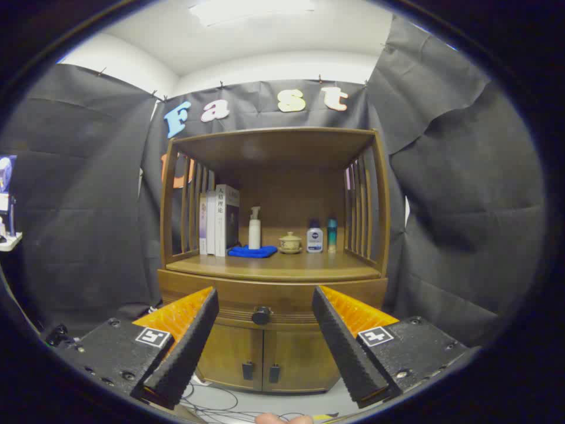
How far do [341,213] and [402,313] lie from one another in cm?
77.2

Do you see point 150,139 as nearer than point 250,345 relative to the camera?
No

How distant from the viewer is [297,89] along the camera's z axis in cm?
105.6

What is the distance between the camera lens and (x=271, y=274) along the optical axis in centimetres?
40.6

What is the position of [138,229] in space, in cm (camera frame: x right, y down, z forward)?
(-92.1, 12.6, 95.7)

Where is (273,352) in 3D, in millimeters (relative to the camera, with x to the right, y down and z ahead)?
(-11, 391, 333)

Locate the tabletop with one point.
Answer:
[274, 268]

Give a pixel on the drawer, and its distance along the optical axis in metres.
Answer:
[271,299], 0.351 metres

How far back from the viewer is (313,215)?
723 millimetres

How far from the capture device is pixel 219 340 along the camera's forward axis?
34.0 centimetres

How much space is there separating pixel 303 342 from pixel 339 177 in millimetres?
663

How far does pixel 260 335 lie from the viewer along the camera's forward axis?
33.9 cm

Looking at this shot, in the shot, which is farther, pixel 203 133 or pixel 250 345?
pixel 203 133

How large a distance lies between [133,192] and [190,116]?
2.374ft

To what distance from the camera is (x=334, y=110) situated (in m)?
1.03

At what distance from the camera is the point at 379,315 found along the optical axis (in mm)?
84

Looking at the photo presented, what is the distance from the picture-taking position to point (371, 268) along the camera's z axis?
0.41 m

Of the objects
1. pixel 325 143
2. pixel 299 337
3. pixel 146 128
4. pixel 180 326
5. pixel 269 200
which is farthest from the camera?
pixel 146 128

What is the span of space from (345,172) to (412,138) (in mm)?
591
